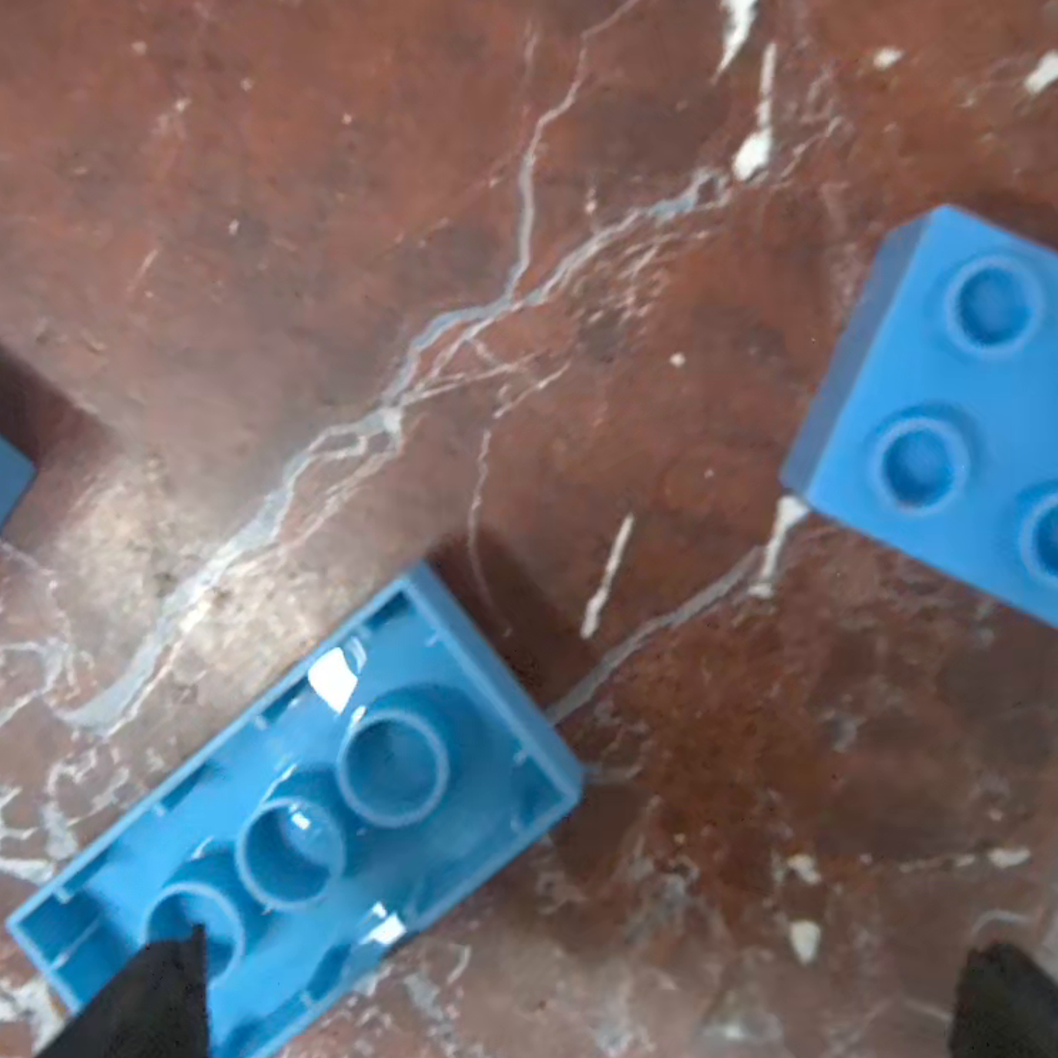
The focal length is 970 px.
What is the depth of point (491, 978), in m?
0.126
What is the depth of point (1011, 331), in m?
0.096
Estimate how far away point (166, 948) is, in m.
0.089
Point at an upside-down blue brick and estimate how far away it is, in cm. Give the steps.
Position in the image: (328, 820)
Endpoints: (211, 743), (390, 950)
Size in pixels = √((390 - 211)² + (950 - 743)²) = 274 px
Real size ≈ 3.2 cm
Distance = focal length · real size / size in pixels = 970 · 3.2 / 274 = 11.3 cm
